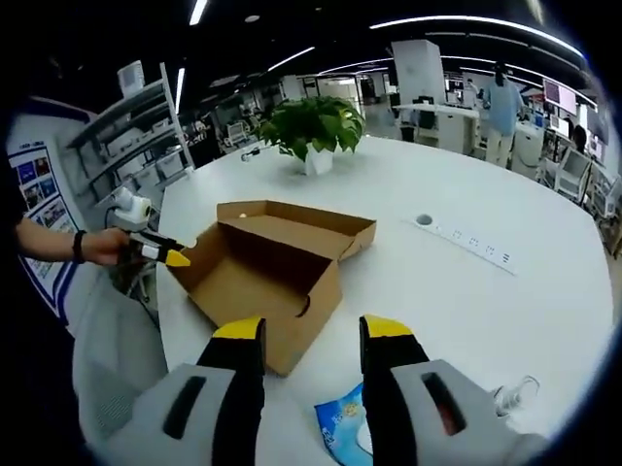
The picture puts the white power strip at [471, 248] at a depth of 0.315 metres.
The depth at the potted green plant at [311, 125] is 0.582 metres.
Of the spot at pixel [276, 341] and the box at [272, 267], the more distant from the viewpoint is the box at [272, 267].
By my estimate, the spot at pixel [218, 106] is 4.437 metres from the camera.
